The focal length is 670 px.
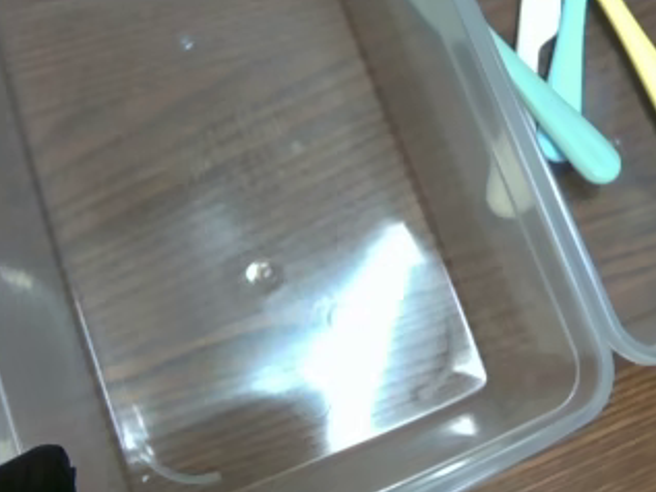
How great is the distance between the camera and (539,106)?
319 mm

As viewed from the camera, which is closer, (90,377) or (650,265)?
(90,377)

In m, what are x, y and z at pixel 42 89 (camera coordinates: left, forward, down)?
(0.130, 0.325, -0.072)

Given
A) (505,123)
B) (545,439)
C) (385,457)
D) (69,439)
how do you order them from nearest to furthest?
(545,439) → (505,123) → (69,439) → (385,457)

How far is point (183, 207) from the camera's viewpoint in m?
0.314

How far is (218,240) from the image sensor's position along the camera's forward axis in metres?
0.311

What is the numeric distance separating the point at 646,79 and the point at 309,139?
176mm

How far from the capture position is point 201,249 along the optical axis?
1.018 feet

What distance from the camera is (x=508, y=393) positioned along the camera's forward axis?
294 millimetres

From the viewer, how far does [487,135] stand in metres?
0.239

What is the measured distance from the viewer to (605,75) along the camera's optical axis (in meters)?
0.338

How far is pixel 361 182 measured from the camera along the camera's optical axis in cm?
31.9

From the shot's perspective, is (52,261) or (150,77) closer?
(52,261)

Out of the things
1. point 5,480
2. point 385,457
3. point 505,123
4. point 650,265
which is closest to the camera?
point 5,480

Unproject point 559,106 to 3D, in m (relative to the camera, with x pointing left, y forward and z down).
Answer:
(-0.114, 0.318, -0.068)

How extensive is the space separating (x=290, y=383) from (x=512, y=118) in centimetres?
14.9

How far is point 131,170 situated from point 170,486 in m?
0.140

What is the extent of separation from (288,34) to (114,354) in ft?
0.561

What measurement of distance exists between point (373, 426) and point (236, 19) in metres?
0.206

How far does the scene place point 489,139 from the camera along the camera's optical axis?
9.42 inches

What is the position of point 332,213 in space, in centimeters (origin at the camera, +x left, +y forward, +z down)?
(-0.3, 31.6, -1.5)

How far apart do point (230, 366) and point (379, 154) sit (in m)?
0.120
